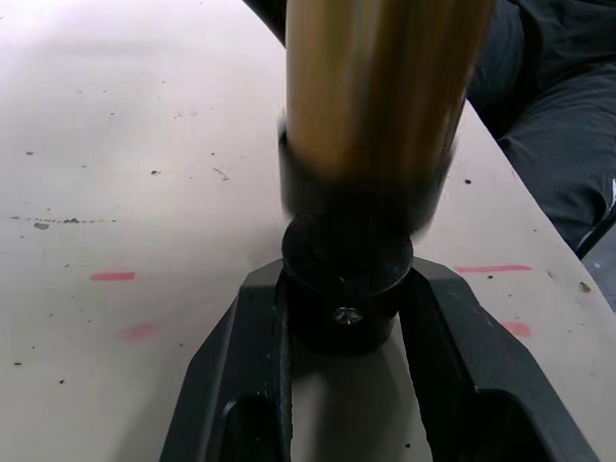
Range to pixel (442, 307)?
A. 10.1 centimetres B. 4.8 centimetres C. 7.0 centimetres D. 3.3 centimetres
C
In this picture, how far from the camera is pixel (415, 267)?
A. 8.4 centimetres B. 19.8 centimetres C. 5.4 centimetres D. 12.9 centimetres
A
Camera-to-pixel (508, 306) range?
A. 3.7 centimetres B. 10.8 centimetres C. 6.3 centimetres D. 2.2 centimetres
B
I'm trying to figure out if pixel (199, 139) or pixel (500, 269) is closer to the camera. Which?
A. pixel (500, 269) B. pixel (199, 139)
A
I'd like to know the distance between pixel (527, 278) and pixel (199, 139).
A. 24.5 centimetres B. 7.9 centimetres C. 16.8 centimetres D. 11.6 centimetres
D
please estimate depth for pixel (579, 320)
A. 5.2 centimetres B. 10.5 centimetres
B
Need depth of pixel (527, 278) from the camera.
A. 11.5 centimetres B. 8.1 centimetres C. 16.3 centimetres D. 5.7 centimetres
A
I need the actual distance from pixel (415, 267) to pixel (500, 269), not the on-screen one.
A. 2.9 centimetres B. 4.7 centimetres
B
